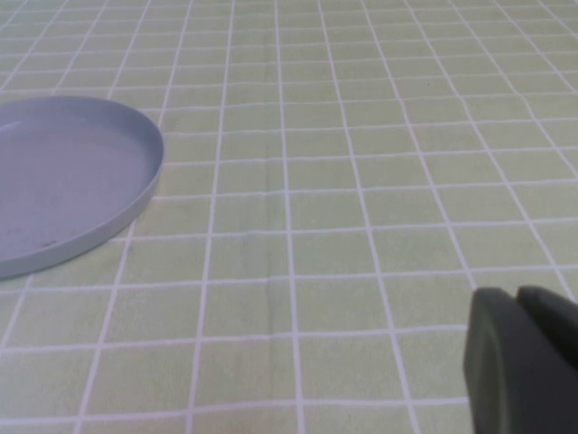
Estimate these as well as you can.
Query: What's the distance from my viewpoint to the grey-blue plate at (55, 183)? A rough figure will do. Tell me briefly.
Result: Roughly 14 inches from the viewpoint.
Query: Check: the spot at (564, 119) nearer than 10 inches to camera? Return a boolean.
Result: false
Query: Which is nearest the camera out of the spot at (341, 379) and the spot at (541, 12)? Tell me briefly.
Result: I'd say the spot at (341, 379).
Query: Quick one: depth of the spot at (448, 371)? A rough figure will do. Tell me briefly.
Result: About 10 inches.
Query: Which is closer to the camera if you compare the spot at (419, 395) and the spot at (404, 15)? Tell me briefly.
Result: The spot at (419, 395), by the look of it.
